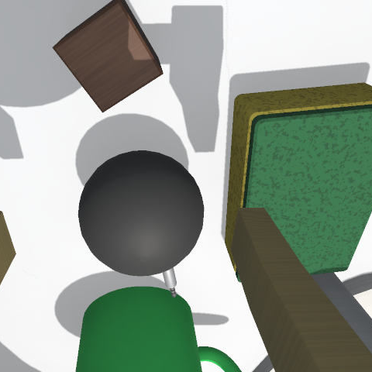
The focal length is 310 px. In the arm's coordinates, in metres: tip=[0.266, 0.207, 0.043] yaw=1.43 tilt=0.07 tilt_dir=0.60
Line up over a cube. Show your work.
Cube: at (109, 55)
Going straight down, the gripper lands at: (124, 231)
Offset right in the image: about -0.002 m
Offset up in the image: about 0.056 m
Image right, in the arm's axes = (cos(yaw), sin(yaw)) = (cos(1.43), sin(1.43)) = (0.140, 0.990)
Image up, in the arm's axes = (-sin(yaw), cos(yaw)) = (-0.990, 0.140)
Move = offset right * image right + offset up * image up = -0.002 * (0.140, 0.990) + 0.056 * (-0.990, 0.140) = (-0.056, 0.006) m
Goal = tip + move = (0.266, 0.207) + (-0.056, 0.006) = (0.210, 0.213) m
Distance to move = sqrt((-0.056)^2 + 0.006^2) = 0.056 m
Lined up to begin with (within 0.02 m)? 0.056 >= 0.02, so no
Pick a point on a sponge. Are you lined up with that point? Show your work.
Sponge: at (313, 165)
Going straight down, the gripper lands at: (124, 231)
Offset right in the image: about 0.081 m
Offset up in the image: about 0.012 m
Image right, in the arm's axes = (cos(yaw), sin(yaw)) = (cos(1.43), sin(1.43)) = (0.140, 0.990)
Image up, in the arm's axes = (-sin(yaw), cos(yaw)) = (-0.990, 0.140)
Move = offset right * image right + offset up * image up = 0.081 * (0.140, 0.990) + 0.012 * (-0.990, 0.140) = (-0.001, 0.082) m
Goal = tip + move = (0.266, 0.207) + (-0.001, 0.082) = (0.265, 0.289) m
Distance to move = sqrt((-0.001)^2 + 0.082^2) = 0.082 m
Lined up (within 0.02 m)? 0.082 >= 0.02, so no
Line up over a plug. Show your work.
Plug: at (170, 281)
Going straight down, the gripper lands at: (124, 231)
Offset right in the image: about 0.025 m
Offset up in the image: about -0.089 m
Image right, in the arm's axes = (cos(yaw), sin(yaw)) = (cos(1.43), sin(1.43)) = (0.140, 0.990)
Image up, in the arm's axes = (-sin(yaw), cos(yaw)) = (-0.990, 0.140)
Move = offset right * image right + offset up * image up = 0.025 * (0.140, 0.990) + (-0.089) * (-0.990, 0.140) = (0.092, 0.012) m
Goal = tip + move = (0.266, 0.207) + (0.092, 0.012) = (0.358, 0.219) m
Distance to move = sqrt(0.092^2 + 0.012^2) = 0.093 m
Lined up to begin with (within 0.02 m)? 0.093 >= 0.02, so no
